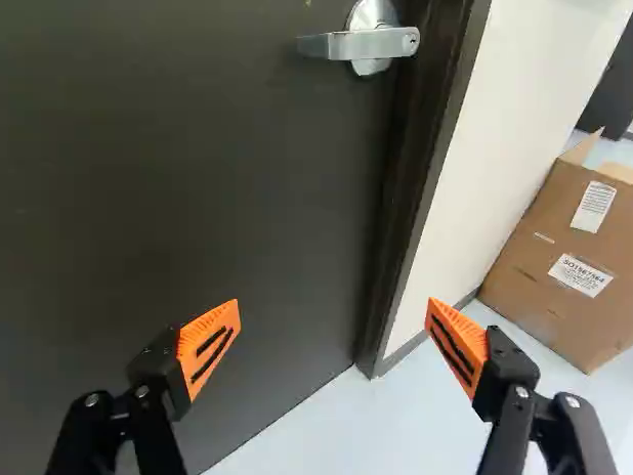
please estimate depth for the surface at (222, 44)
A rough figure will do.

10 inches.

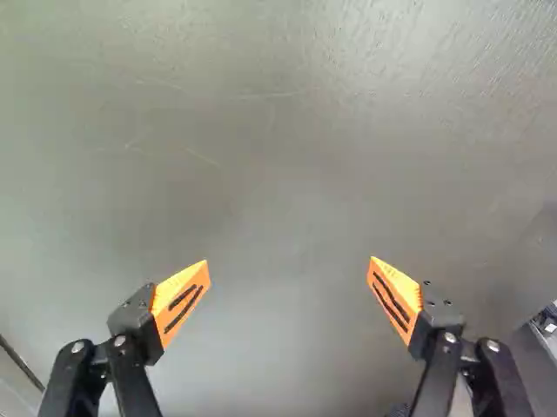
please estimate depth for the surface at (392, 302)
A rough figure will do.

6 inches.

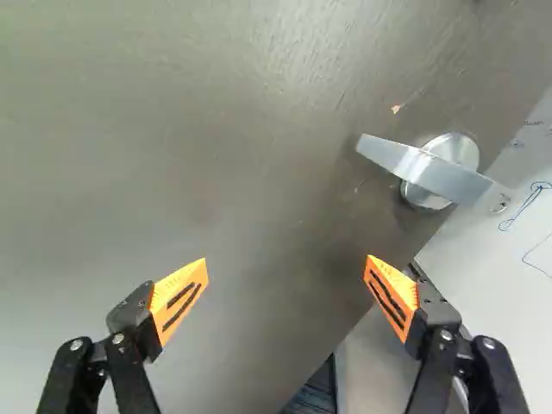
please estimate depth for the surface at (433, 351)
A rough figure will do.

4 inches.

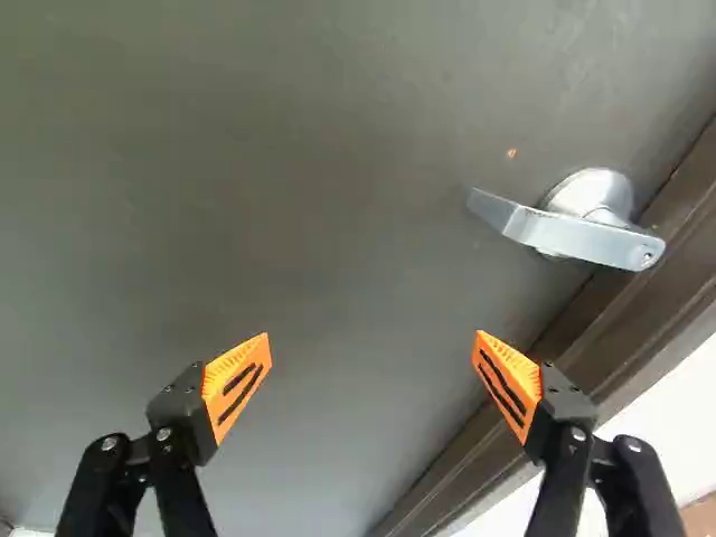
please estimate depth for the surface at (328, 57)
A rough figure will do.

7 inches.

